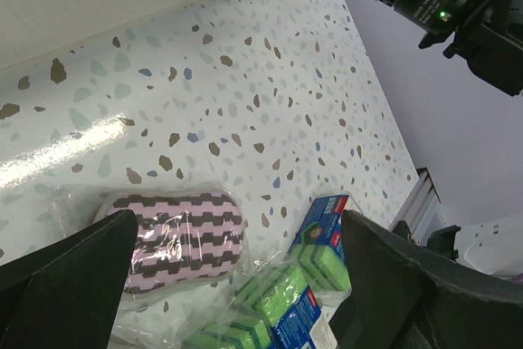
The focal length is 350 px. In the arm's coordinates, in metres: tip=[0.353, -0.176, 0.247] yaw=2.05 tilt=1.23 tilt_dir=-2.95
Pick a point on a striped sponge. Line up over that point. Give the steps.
Striped sponge: pixel (324, 267)
Going straight down, the gripper lands at: (82, 239)
Gap right in the image: about 0.280 m
Gap up in the image: about -0.025 m
Image right, in the arm's axes = (cos(yaw), sin(yaw)) = (cos(2.05), sin(2.05)) = (-0.461, 0.887)
Image up, in the arm's axes = (-sin(yaw), cos(yaw)) = (-0.887, -0.461)
Move = gap right * image right + gap up * image up = 0.280 * (-0.461, 0.887) + (-0.025) * (-0.887, -0.461) = (-0.107, 0.260) m
Goal = tip + move = (0.353, -0.176) + (-0.107, 0.260) = (0.246, 0.084) m
Distance to move = sqrt((-0.107)^2 + 0.260^2) = 0.281 m
Already lined up (within 0.02 m)? 0.281 >= 0.02, so no
